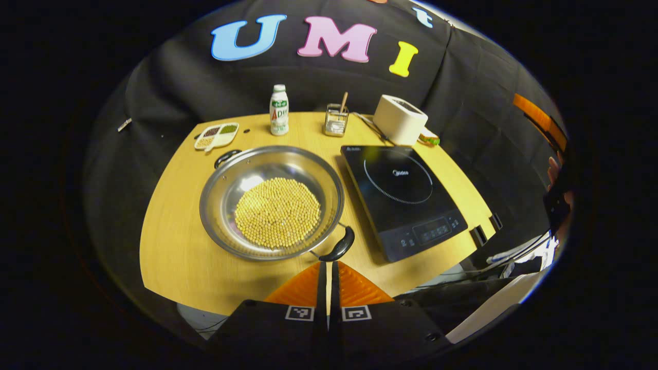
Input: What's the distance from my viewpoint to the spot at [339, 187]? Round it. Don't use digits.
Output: Thirty-one centimetres
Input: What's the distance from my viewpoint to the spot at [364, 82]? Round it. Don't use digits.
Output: Sixty-eight centimetres
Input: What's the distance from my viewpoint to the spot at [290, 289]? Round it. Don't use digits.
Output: Nine centimetres
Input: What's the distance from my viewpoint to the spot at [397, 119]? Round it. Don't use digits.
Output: Fifty-one centimetres
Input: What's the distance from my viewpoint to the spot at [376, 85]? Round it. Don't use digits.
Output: Seventy centimetres
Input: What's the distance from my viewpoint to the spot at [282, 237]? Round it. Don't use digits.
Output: Twenty-eight centimetres
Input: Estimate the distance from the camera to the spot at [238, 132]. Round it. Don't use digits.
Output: Fifty-four centimetres
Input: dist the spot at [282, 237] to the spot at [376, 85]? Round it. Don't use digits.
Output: Ninety-one centimetres
